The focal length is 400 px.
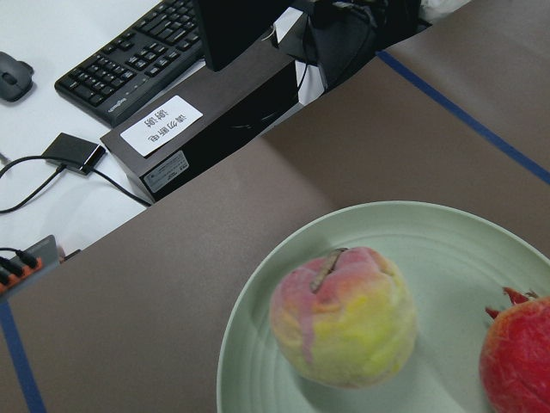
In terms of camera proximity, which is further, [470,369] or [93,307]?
[93,307]

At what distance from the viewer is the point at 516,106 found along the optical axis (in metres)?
0.350

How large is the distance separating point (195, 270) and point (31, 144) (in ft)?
1.182

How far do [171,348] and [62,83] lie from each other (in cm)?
44.3

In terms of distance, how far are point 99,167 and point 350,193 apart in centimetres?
32.5

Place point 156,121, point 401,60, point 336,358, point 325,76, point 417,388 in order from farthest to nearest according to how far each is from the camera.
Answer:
point 325,76, point 156,121, point 401,60, point 417,388, point 336,358

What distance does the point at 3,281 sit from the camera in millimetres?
382

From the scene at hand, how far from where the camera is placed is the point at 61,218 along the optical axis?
0.455 metres

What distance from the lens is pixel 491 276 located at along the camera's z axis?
263mm

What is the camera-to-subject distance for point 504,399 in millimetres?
193

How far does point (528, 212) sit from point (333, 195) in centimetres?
14.6

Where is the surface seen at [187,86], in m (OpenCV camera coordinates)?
(-0.100, -0.136, 0.453)

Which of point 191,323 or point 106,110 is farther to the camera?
point 106,110

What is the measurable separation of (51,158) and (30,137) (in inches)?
3.31

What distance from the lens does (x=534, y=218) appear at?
11.55 inches

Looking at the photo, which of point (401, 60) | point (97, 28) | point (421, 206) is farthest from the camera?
point (97, 28)

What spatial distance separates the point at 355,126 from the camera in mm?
358

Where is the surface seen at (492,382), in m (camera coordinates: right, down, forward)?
(0.110, 0.090, 0.200)

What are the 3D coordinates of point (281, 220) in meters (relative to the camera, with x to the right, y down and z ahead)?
(0.005, 0.012, 0.316)

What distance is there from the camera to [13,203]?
47.3 centimetres

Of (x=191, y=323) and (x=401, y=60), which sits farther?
(x=401, y=60)

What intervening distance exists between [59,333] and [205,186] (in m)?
0.156

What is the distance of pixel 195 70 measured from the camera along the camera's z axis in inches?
21.84
